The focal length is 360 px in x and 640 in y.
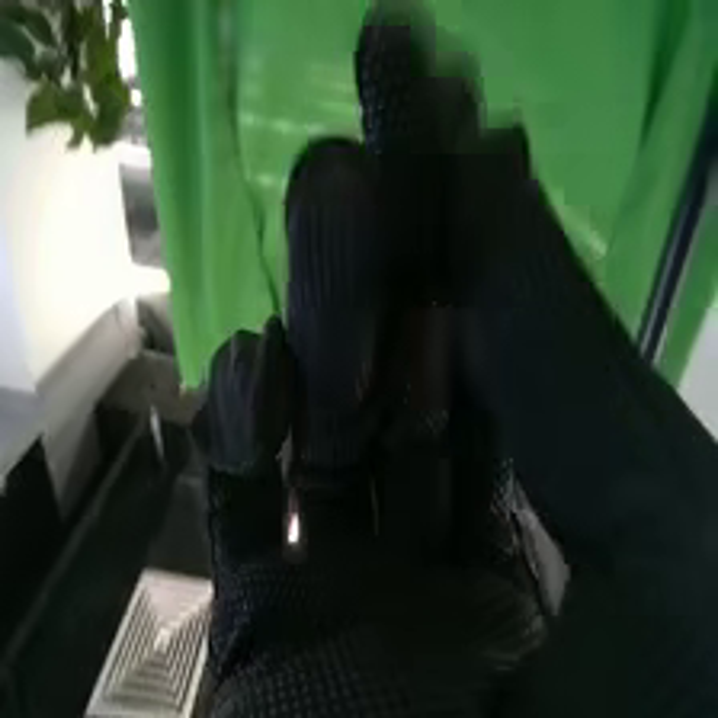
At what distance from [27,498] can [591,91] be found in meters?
3.219

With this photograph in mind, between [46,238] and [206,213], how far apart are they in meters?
2.109

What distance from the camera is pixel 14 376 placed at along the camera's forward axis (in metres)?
2.422

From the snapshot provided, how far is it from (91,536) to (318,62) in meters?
2.356

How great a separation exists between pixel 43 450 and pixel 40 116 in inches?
48.24

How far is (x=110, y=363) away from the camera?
2970mm

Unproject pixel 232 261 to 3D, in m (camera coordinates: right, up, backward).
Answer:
(-0.445, 0.183, -1.237)

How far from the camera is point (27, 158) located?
230.9cm

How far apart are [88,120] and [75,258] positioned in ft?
2.003

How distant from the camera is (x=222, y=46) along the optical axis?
1.046m

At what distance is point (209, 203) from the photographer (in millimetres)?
1172

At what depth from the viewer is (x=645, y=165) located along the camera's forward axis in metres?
1.130

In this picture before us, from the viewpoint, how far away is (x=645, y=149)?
1.119 m

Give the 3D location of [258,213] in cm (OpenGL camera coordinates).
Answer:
(-34.5, 26.6, -119.6)

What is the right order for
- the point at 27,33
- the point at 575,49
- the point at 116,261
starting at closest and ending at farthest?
the point at 575,49, the point at 27,33, the point at 116,261

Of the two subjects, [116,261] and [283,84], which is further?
[116,261]

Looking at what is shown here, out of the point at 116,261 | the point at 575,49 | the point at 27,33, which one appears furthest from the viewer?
the point at 116,261

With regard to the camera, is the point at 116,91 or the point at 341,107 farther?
the point at 116,91

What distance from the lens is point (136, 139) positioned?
2.881m

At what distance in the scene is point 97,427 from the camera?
282.5 centimetres

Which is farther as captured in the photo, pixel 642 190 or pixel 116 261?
pixel 116 261

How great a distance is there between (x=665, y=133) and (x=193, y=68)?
1418mm

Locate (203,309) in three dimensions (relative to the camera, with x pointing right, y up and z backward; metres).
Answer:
(-0.564, 0.094, -1.283)
